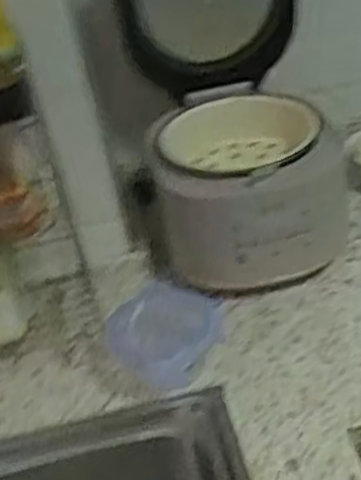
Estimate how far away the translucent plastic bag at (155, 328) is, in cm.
87.5
